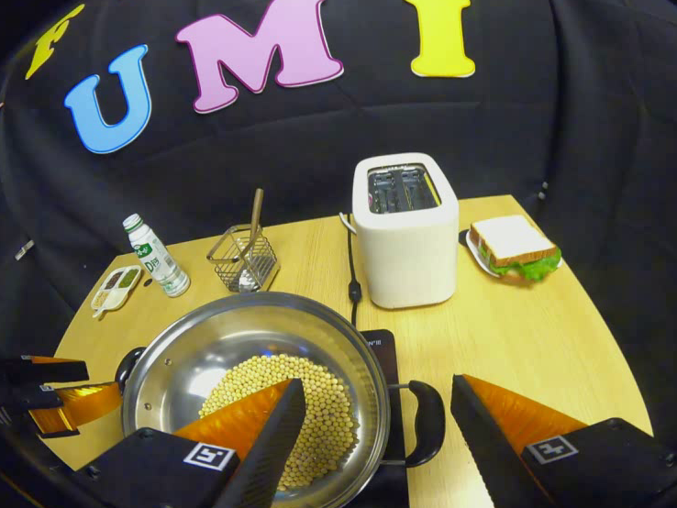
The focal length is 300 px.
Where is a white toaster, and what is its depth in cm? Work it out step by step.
Location: (403, 194)
Endpoints: (357, 235), (457, 224)
Apparent size = √((457 - 357)² + (235 - 224)²) = 101 px
True size ≈ 11.1 cm
Depth = focal length · true size / apparent size = 300 · 11.1 / 101 = 33.0 cm
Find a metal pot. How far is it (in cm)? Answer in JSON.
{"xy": [260, 323], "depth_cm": 30.6}
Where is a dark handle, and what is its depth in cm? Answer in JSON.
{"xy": [431, 410], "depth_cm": 16.9}
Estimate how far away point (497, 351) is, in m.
0.325
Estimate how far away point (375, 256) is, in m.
0.345
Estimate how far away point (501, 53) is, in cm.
53.4
